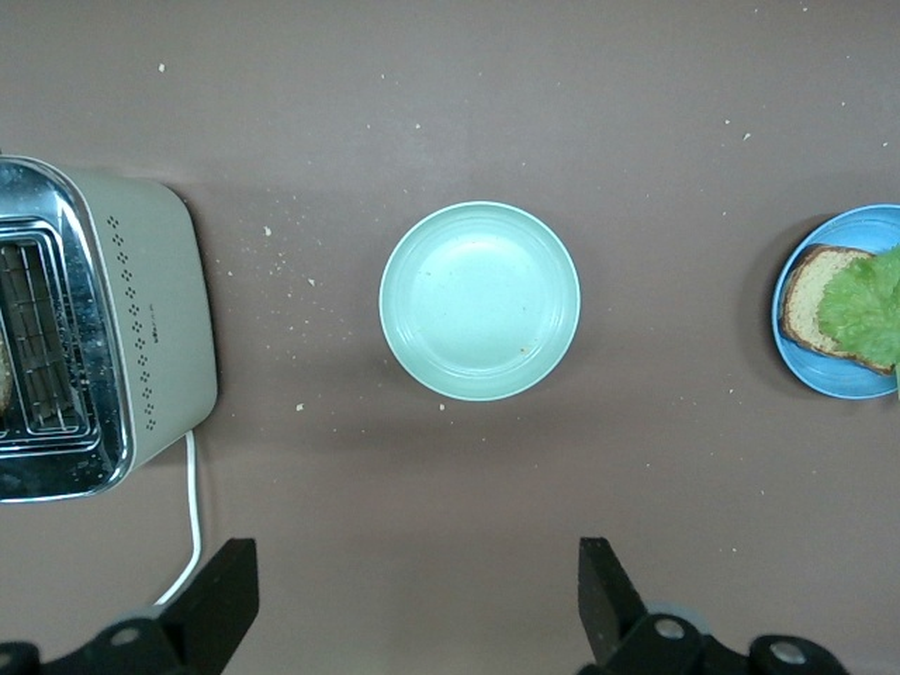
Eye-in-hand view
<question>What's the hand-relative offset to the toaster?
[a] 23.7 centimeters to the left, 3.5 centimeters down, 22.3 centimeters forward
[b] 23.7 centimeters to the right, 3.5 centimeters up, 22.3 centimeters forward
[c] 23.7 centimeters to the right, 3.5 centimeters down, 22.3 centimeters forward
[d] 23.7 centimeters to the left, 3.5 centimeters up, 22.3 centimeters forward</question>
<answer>d</answer>
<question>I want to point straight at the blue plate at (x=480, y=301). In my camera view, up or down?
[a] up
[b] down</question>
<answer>a</answer>
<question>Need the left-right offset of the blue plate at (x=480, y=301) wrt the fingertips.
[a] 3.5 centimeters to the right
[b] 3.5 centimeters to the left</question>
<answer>a</answer>
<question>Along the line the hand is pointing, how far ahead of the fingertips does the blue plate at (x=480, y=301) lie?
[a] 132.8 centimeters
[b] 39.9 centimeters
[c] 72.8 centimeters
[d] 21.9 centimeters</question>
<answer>b</answer>
